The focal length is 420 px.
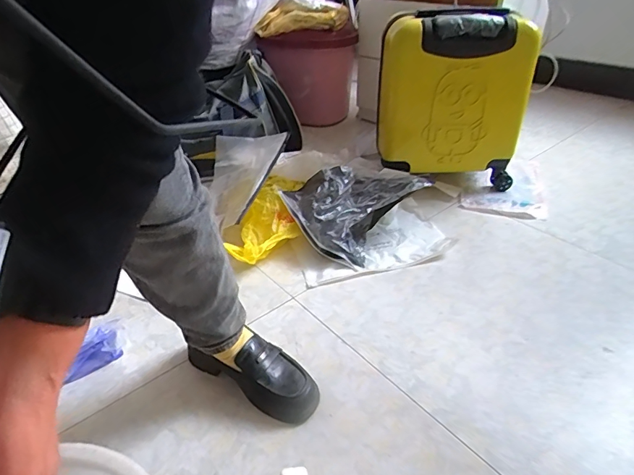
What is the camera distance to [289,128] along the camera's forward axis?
1.279m

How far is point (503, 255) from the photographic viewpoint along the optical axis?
0.977 m

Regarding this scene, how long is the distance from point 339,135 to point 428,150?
58.6cm

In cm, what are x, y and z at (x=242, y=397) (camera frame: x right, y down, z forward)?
(-11.7, 25.2, 66.7)

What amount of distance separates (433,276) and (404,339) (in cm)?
18.5

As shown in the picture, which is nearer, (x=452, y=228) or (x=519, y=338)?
(x=519, y=338)

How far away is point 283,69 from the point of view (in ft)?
5.149

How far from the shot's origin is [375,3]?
4.286ft

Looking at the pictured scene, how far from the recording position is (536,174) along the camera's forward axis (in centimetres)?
131.4

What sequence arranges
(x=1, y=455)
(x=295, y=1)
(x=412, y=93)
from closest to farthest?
(x=1, y=455) → (x=412, y=93) → (x=295, y=1)

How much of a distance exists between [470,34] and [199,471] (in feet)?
3.214

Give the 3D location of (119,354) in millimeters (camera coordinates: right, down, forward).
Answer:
(-339, 201, 726)

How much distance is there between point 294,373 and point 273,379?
0.116 ft

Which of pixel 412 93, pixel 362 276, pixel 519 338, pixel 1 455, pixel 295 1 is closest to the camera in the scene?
pixel 1 455

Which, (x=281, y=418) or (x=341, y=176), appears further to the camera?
(x=341, y=176)

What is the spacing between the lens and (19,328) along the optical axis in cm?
27.0

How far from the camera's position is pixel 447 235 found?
1.026m

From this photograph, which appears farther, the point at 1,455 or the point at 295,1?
the point at 295,1

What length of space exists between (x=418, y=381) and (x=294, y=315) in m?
0.252

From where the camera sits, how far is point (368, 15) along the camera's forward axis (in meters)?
1.341

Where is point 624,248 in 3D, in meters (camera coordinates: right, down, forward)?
(0.748, 0.027, 1.028)

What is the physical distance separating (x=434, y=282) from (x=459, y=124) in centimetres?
41.8

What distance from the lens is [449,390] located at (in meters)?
0.679
